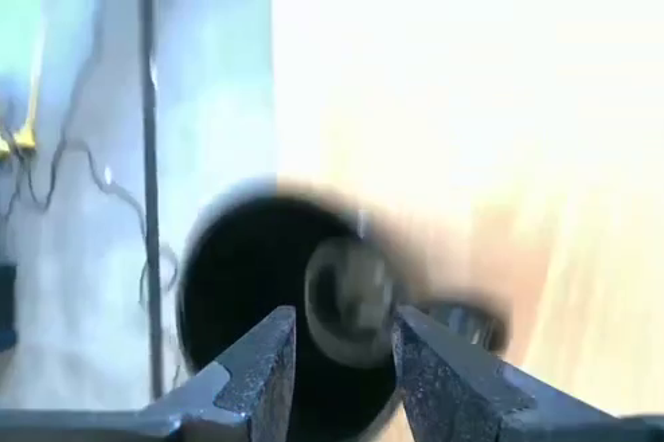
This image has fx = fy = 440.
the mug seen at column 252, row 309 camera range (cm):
22.4
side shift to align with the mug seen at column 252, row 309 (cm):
left 3.6
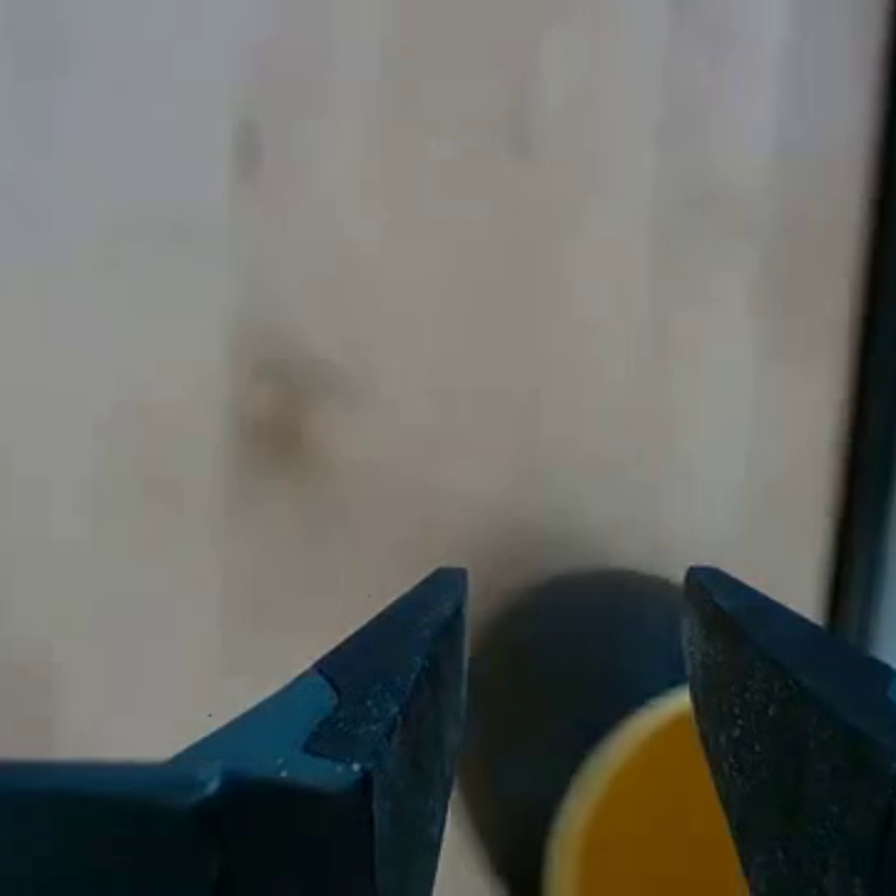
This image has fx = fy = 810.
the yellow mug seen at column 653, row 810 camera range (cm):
19.6
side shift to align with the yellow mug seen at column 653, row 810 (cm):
right 2.8
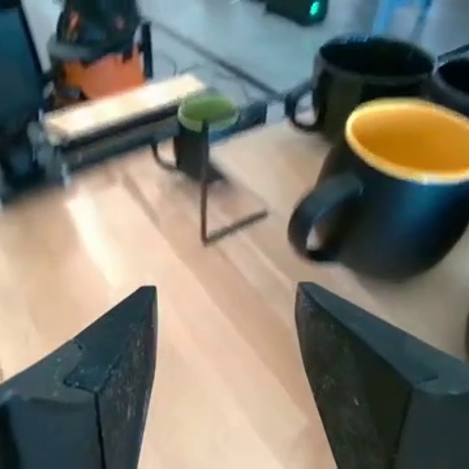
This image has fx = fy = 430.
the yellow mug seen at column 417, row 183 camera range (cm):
24.4
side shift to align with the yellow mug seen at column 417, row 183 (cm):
right 12.2
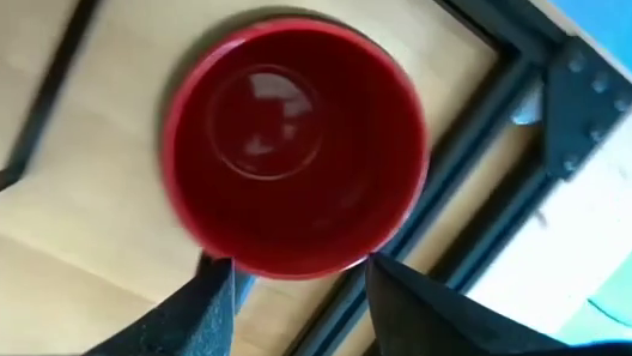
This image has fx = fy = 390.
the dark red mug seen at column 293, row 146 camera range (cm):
22.2
